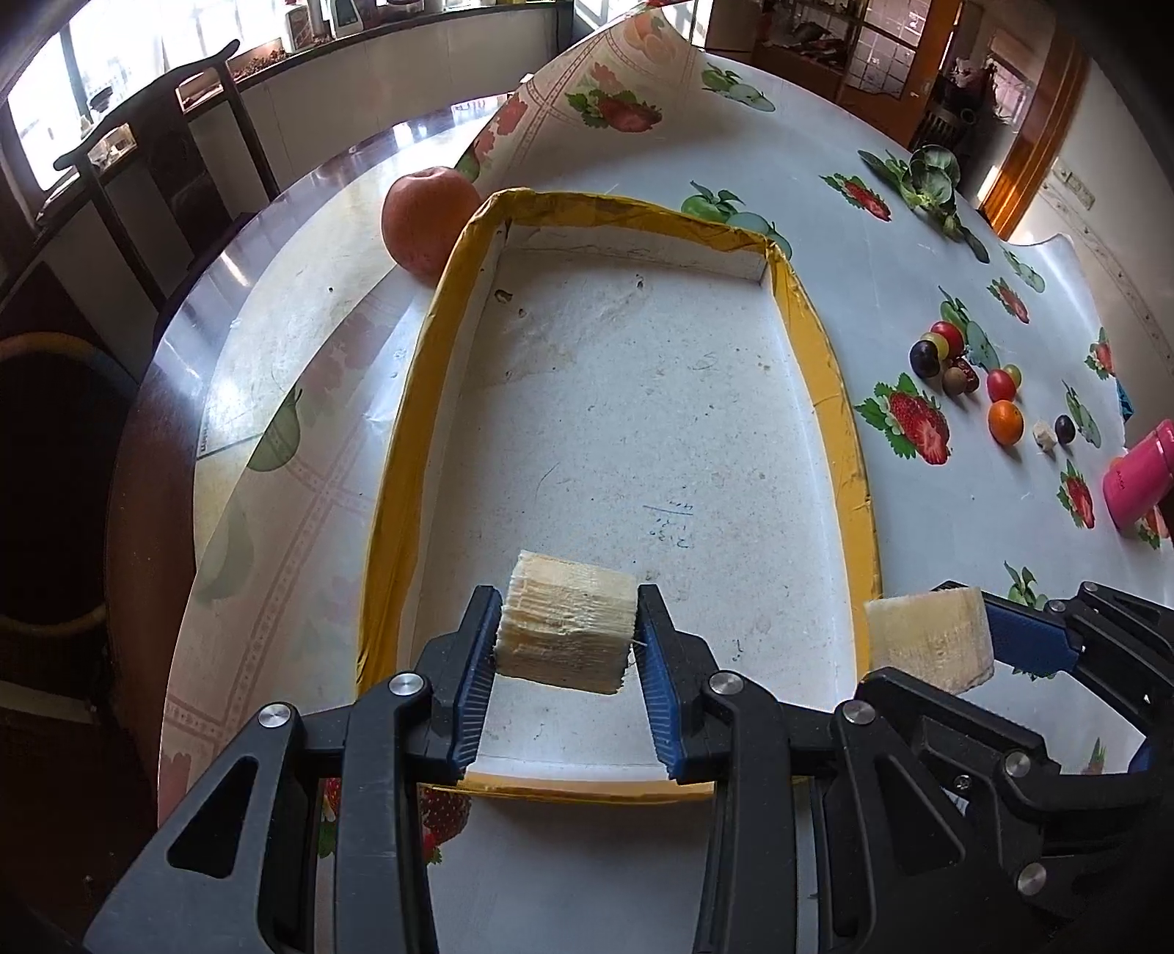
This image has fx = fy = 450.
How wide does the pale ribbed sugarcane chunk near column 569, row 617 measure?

1.1 in

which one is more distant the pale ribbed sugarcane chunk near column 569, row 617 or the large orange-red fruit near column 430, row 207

the large orange-red fruit

